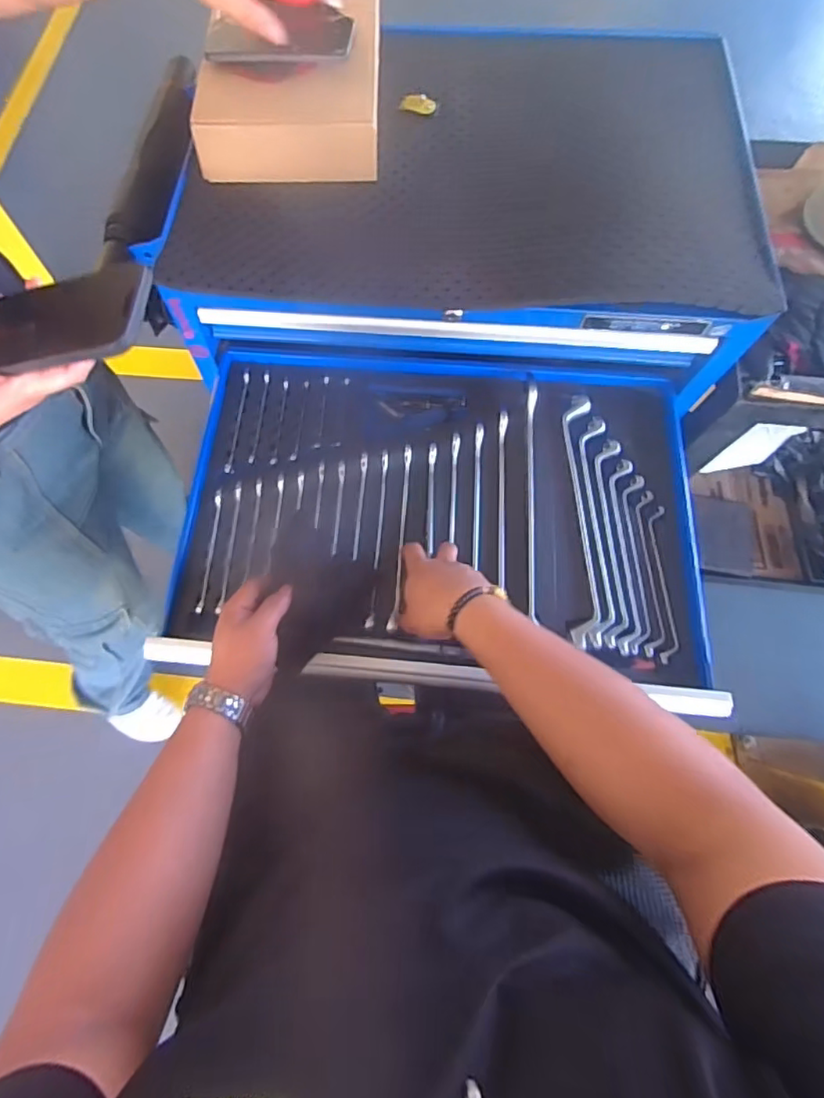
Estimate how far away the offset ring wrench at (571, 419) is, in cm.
68.0
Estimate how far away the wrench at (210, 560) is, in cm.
68.8
